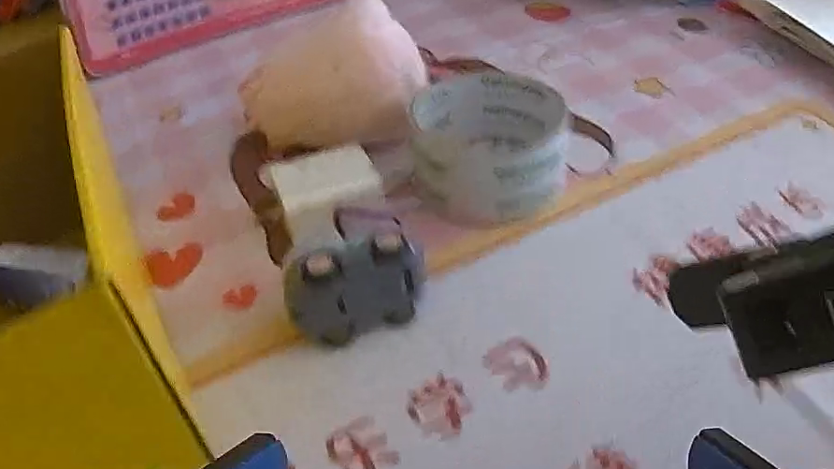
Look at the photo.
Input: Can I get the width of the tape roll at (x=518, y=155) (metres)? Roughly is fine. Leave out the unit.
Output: 0.08
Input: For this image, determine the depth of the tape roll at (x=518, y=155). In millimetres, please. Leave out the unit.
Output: 328
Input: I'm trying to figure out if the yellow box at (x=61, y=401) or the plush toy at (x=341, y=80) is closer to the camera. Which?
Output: yellow box
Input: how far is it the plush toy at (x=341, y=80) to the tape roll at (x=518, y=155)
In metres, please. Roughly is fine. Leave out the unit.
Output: 0.11
